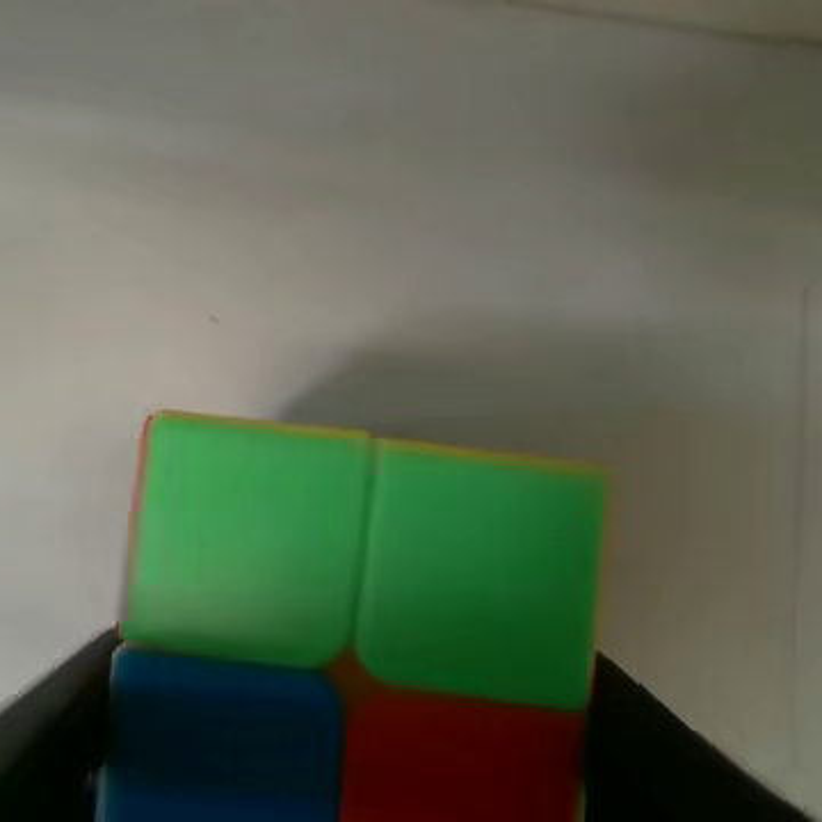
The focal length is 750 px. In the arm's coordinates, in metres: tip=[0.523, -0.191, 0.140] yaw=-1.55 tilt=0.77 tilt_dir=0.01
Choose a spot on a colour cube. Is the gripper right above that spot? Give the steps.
Colour cube: pixel (355, 663)
Going straight down, the gripper lands at: (345, 647)
Gap right in the image ≈ 0.001 m
Gap up in the image ≈ -0.002 m
Image right, in the arm's axes = (cos(yaw), sin(yaw)) = (cos(-1.55), sin(-1.55)) = (0.021, -1.000)
Image up, in the arm's axes = (-sin(yaw), cos(yaw)) = (1.000, 0.021)
Move = gap right × image right + gap up × image up = 0.001 × (0.021, -1.000) + (-0.002) × (1.000, 0.021) = (-0.002, -0.001) m
Target = tip + move = (0.523, -0.191) + (-0.002, -0.001) = (0.521, -0.192) m
Length of the move = √((-0.002)² + (-0.001)²) = 0.002 m
Lined up (within 0.02 m)? 0.002 < 0.02, so yes
